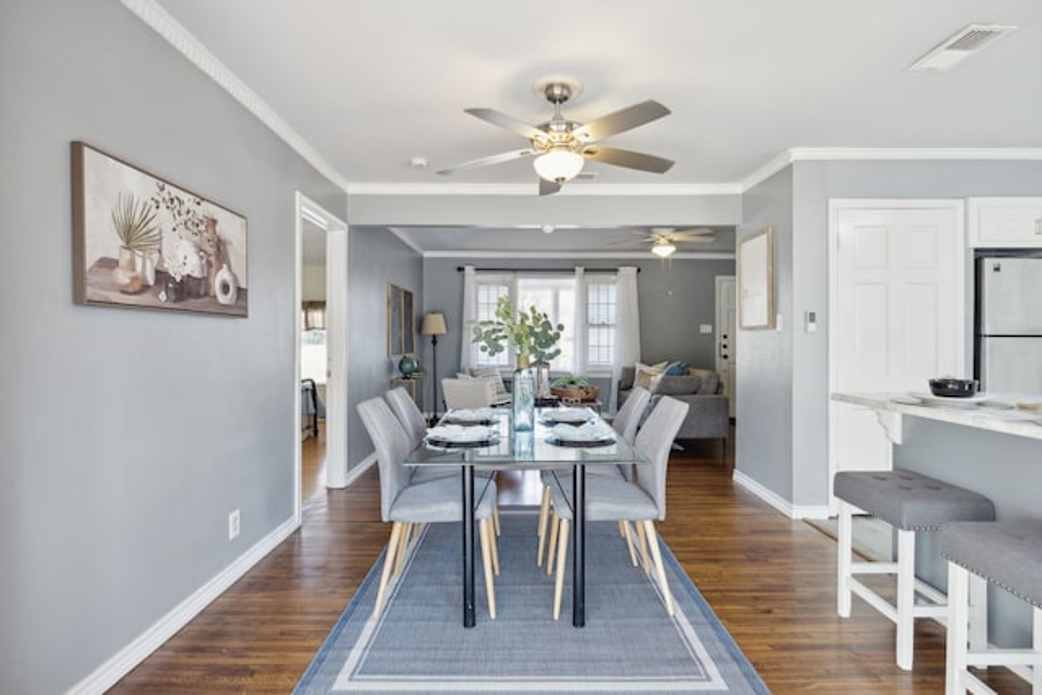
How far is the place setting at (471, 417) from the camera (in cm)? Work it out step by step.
Edge pixels: (441, 418), (494, 416)
Real span ≈ 30.3 cm
Span in the image = √((494 - 441)² + (418 - 416)²) = 53 px
Focal length ≈ 540 px
Depth = focal length · real span / span in the image = 540 · 30.3 / 53 = 308.7 cm
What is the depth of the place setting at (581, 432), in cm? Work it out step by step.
Edge pixels: (546, 437), (614, 433)
Real span ≈ 31.0 cm
Span in the image = √((614 - 546)² + (437 - 433)²) = 68 px
Depth = focal length · real span / span in the image = 540 · 31.0 / 68 = 246.2 cm
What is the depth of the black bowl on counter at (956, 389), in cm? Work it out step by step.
Edge pixels: (929, 386), (977, 388)
Real span ≈ 17.6 cm
Span in the image = √((977 - 929)² + (388 - 386)²) = 48 px
Depth = focal length · real span / span in the image = 540 · 17.6 / 48 = 198.0 cm
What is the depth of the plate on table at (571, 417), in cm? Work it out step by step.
Edge pixels: (539, 416), (596, 416)
Real span ≈ 32.9 cm
Span in the image = 596 - 539 = 57 px
Depth = focal length · real span / span in the image = 540 · 32.9 / 57 = 311.7 cm
